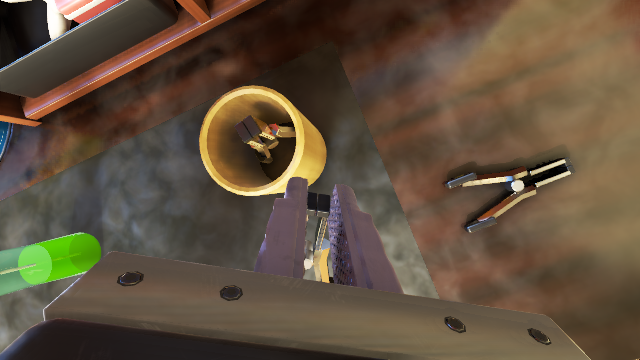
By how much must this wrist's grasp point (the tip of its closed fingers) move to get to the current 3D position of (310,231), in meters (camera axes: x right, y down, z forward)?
(-0.009, 0.047, 0.160)

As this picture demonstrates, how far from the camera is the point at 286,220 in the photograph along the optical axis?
0.123 meters

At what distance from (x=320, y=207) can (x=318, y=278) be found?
7.3 centimetres

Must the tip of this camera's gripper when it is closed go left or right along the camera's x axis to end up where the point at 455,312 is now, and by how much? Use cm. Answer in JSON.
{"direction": "right", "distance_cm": 3.4}

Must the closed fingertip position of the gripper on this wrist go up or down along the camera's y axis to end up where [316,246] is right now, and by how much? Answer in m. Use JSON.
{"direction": "down", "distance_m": 0.032}

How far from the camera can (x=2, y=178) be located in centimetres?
41.3

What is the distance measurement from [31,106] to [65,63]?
0.096 metres

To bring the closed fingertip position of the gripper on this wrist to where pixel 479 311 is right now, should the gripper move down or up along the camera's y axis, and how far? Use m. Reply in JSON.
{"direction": "down", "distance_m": 0.021}

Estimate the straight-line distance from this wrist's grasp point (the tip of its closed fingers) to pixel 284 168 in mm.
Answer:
166

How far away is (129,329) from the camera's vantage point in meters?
0.052

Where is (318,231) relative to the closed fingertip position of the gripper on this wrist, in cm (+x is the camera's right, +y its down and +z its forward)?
(0.0, 2.0, 0.4)

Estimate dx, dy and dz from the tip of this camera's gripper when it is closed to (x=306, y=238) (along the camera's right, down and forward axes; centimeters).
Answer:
(-1.4, 5.5, 16.1)

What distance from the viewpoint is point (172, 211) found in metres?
0.373

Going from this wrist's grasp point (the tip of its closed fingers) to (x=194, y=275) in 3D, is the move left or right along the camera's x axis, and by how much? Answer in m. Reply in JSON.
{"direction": "left", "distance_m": 0.027}

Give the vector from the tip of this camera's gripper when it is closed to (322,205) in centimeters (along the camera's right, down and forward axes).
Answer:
(0.3, 0.4, -0.3)

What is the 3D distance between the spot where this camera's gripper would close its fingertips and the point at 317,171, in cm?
13.2

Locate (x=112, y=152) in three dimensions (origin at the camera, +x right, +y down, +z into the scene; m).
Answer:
(-0.263, -0.035, 0.386)

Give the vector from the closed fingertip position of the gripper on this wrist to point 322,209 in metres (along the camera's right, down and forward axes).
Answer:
(0.003, 0.006, -0.006)

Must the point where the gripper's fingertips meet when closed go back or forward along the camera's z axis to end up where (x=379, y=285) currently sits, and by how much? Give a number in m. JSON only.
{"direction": "back", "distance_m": 0.091}
